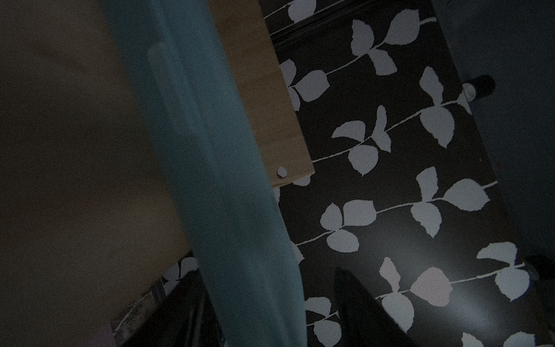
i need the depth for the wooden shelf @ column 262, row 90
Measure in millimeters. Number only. 141
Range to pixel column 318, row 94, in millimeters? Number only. 547
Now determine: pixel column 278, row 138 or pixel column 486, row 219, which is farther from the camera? pixel column 486, row 219
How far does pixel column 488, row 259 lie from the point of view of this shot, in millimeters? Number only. 502
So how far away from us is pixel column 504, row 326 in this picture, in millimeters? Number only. 505
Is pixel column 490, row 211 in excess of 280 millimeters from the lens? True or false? True
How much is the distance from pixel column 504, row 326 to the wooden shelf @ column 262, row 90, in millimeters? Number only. 833
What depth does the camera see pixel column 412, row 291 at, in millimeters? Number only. 529
